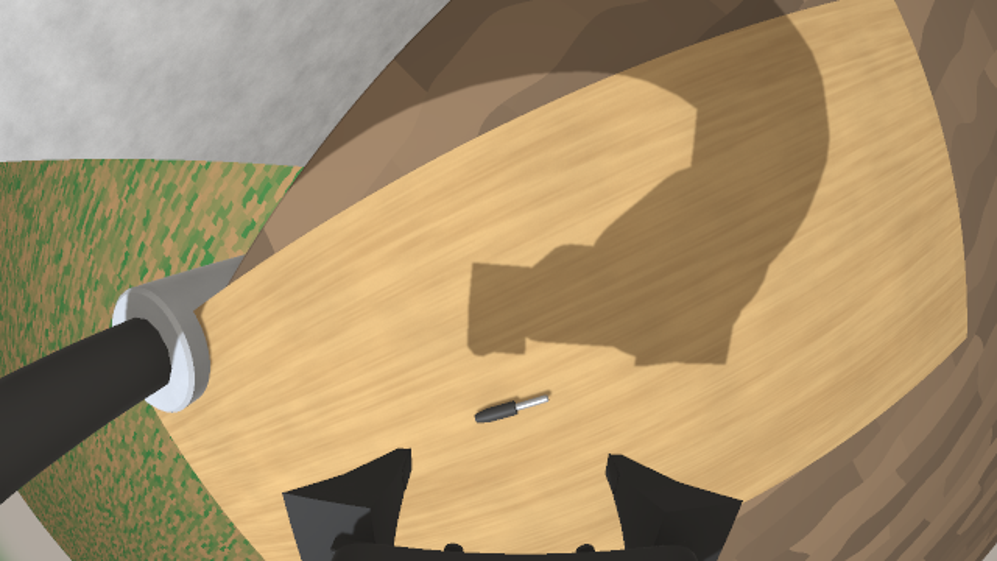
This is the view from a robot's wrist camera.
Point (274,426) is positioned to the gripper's left.
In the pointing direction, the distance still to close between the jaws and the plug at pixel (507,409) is 6 cm.
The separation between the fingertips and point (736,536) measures 23 cm.
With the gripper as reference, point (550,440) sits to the right.
